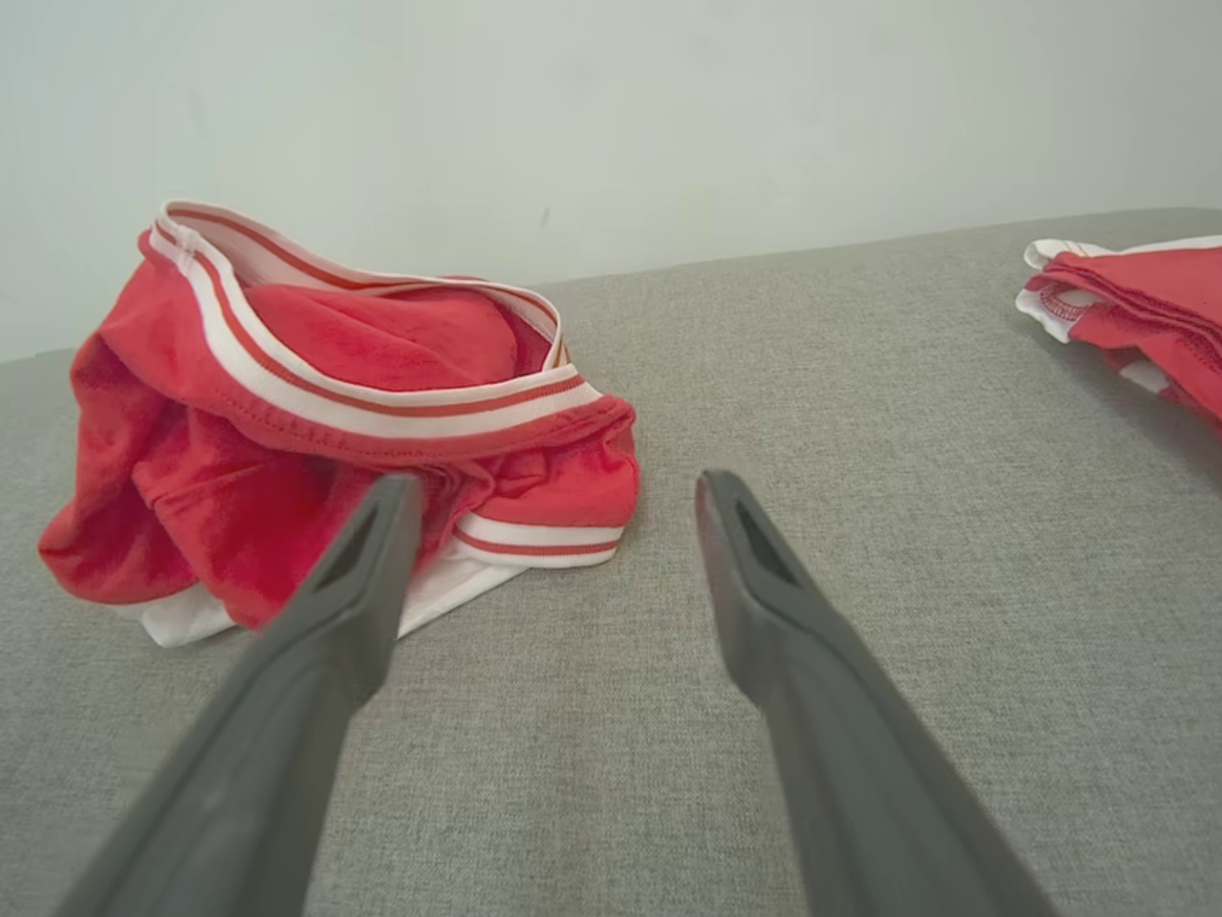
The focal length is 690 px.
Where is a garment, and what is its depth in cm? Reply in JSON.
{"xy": [287, 374], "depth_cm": 17.7}
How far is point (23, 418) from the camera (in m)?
0.420
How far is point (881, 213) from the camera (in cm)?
56.1
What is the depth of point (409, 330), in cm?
23.0
